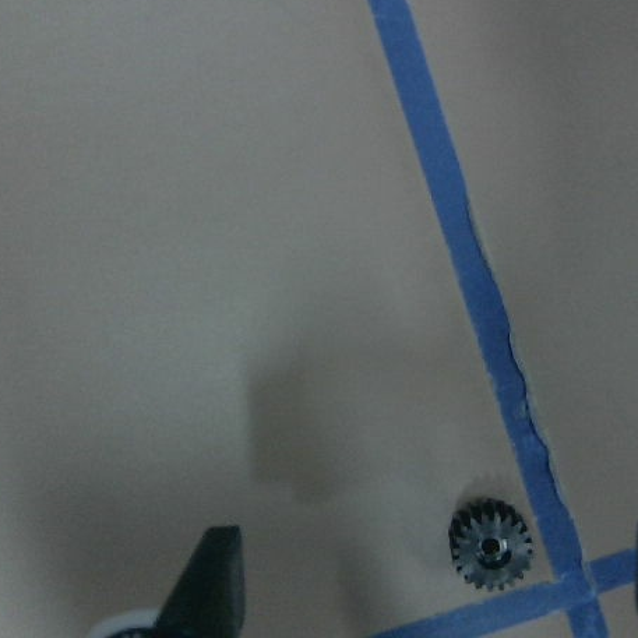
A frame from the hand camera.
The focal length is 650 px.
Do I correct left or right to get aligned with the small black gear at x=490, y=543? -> Right
